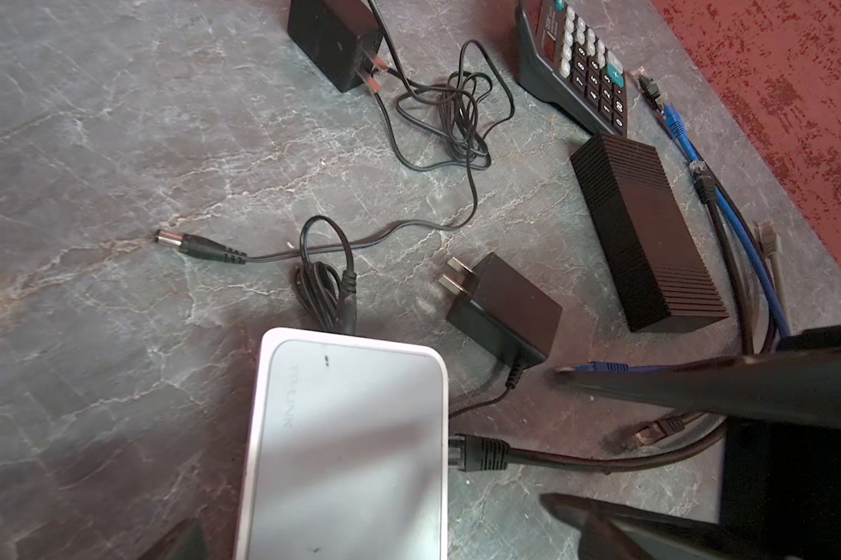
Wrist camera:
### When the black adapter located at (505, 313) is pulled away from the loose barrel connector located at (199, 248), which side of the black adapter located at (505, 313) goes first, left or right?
Right

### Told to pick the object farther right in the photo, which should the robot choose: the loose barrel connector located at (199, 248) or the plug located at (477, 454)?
The plug

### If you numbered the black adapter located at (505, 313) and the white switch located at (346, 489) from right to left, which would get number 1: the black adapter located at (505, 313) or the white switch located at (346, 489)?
The black adapter

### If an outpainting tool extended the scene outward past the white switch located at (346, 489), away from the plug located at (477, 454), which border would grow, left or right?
Left

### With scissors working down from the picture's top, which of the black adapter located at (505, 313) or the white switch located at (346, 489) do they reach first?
The black adapter

